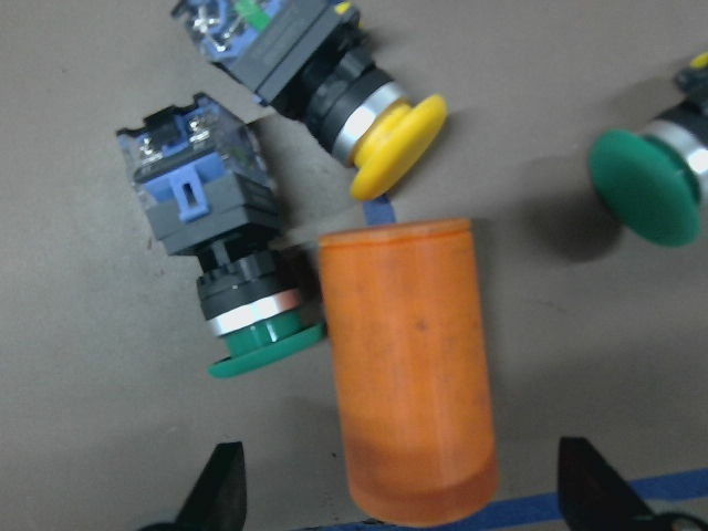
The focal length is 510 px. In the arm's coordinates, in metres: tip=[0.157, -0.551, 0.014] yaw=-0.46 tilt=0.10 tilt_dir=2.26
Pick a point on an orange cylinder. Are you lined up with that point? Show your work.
Orange cylinder: at (399, 282)
Where the gripper would land: (396, 451)
Gap right in the image ≈ 0.002 m
Gap up in the image ≈ 0.056 m
Image right, in the arm's axes = (cos(yaw), sin(yaw)) = (cos(-0.46), sin(-0.46)) = (0.896, -0.444)
Image up, in the arm's axes = (-sin(yaw), cos(yaw)) = (0.444, 0.896)
Move = gap right × image right + gap up × image up = 0.002 × (0.896, -0.444) + 0.056 × (0.444, 0.896) = (0.027, 0.049) m
Goal = tip + move = (0.157, -0.551) + (0.027, 0.049) = (0.184, -0.502) m
Distance to move = √(0.027² + 0.049²) = 0.056 m
Lined up (within 0.02 m)? 0.056 ≥ 0.02, so no
